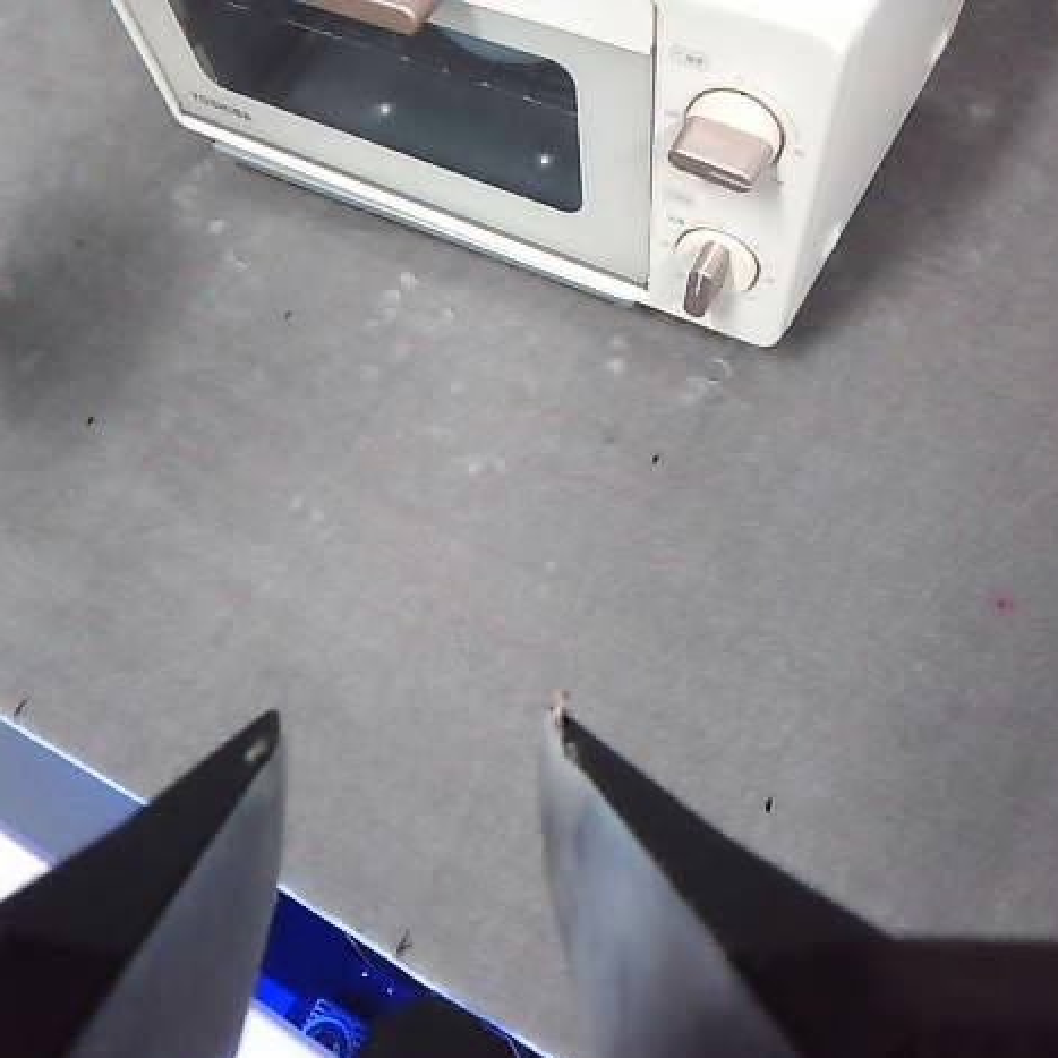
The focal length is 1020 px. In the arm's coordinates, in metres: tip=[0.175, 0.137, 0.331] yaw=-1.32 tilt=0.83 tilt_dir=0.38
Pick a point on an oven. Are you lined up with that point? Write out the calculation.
Oven: at (578, 116)
Where the gripper would land, going straight down: (518, 940)
Offset right in the image ≈ 0.041 m
Offset up in the image ≈ 0.297 m
Image right, in the arm's axes = (cos(yaw), sin(yaw)) = (cos(-1.32), sin(-1.32)) = (0.248, -0.969)
Image up, in the arm's axes = (-sin(yaw), cos(yaw)) = (0.969, 0.248)
Move = offset right × image right + offset up × image up = 0.041 × (0.248, -0.969) + 0.297 × (0.969, 0.248) = (0.298, 0.034) m
Target = tip + move = (0.175, 0.137) + (0.298, 0.034) = (0.473, 0.171) m
Length of the move = √(0.298² + 0.034²) = 0.300 m
Lined up (within 0.02 m)? 0.300 ≥ 0.02, so no
